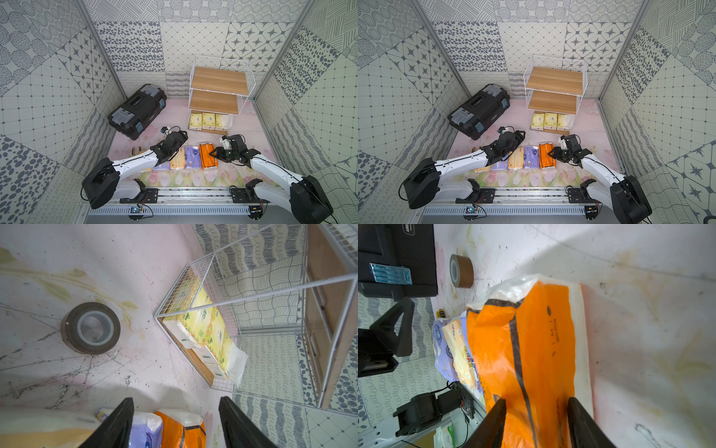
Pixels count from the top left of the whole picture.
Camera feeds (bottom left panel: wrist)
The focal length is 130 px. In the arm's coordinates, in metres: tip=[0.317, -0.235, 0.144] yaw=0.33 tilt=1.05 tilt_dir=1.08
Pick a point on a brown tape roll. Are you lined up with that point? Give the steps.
Brown tape roll: at (90, 327)
Spot straight below the gripper: (103, 382)
Error right in the image ≈ -0.026 m
Error up in the image ≈ 0.066 m
Image right, in the arm's axes = (cos(yaw), sin(yaw)) = (cos(0.33), sin(0.33)) = (0.946, 0.324)
Image up, in the arm's axes = (-sin(yaw), cos(yaw)) = (-0.324, 0.946)
Move = error right × image right + error up × image up = -0.026 × (0.946, 0.324) + 0.066 × (-0.324, 0.946) = (-0.046, 0.054) m
Goal = tip + move = (0.317, -0.235) + (-0.046, 0.054) = (0.271, -0.181) m
Distance to move = √((-0.046)² + 0.054²) = 0.071 m
Lined up (within 0.02 m)? 0.071 ≥ 0.02, so no
